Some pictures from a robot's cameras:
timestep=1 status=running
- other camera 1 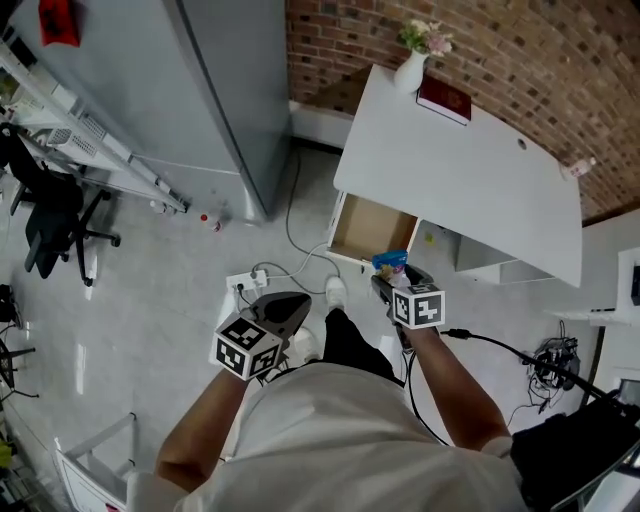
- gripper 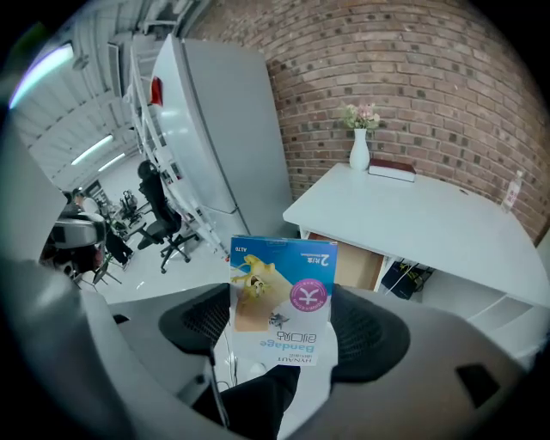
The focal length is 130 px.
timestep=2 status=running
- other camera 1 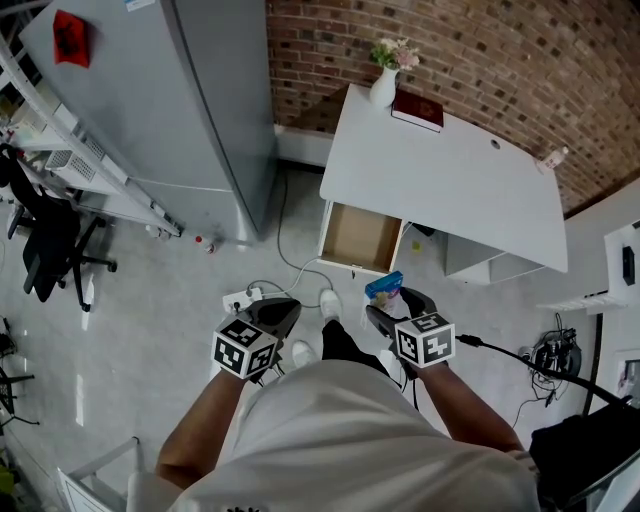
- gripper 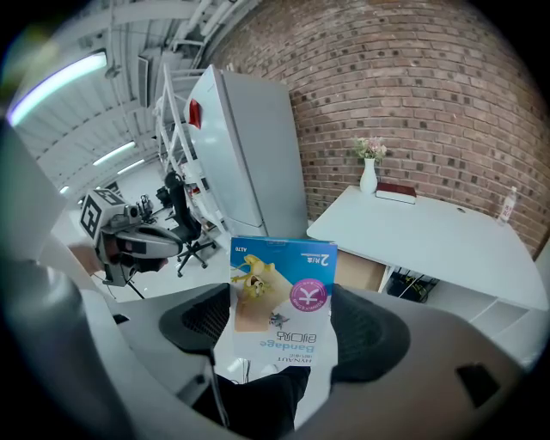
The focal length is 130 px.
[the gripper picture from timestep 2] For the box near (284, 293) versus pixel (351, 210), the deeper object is pixel (351, 210).
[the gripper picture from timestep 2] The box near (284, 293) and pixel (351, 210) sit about 0.650 m from each other.
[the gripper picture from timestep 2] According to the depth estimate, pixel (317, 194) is 1.136 m from the camera.
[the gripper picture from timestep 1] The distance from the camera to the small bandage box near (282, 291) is 0.089 m.
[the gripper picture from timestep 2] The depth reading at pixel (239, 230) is 1.023 m.
